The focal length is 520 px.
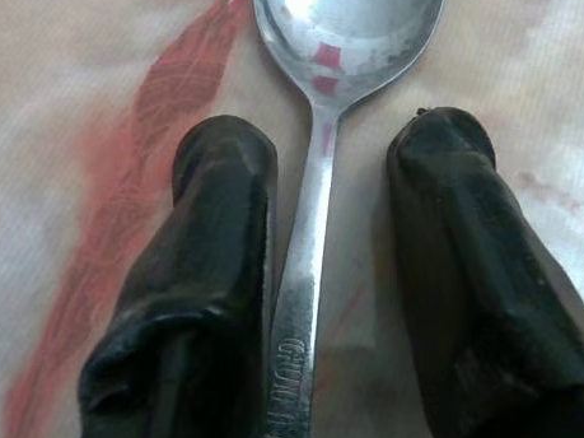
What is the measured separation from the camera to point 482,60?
0.354 feet

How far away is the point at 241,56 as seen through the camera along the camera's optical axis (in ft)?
0.36

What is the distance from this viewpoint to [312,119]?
4.17 inches

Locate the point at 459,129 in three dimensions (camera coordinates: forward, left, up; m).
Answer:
(0.095, -0.032, 0.017)

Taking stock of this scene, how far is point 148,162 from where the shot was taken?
3.89 inches

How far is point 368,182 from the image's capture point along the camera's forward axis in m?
0.10

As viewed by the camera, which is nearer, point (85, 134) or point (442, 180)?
point (442, 180)

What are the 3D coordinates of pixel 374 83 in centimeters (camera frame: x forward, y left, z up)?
(10.6, -1.7, 2.8)

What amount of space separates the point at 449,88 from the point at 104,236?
0.244 feet

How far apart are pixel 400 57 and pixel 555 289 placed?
0.216 feet

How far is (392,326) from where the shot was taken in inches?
3.45

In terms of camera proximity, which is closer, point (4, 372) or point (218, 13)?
point (4, 372)

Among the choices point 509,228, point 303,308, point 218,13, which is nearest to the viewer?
point 509,228

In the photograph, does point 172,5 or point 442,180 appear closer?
point 442,180

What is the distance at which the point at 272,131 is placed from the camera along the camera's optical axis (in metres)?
0.11

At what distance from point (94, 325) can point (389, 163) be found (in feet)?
0.19

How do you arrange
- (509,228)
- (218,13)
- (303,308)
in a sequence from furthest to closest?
(218,13) > (303,308) > (509,228)

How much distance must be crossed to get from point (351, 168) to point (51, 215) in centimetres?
5.7

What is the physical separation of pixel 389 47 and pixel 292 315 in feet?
0.20

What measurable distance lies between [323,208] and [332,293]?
0.02 m

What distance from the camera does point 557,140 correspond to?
104 mm

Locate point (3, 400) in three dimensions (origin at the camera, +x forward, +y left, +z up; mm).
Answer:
(84, 45, -28)

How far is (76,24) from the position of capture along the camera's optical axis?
111 millimetres
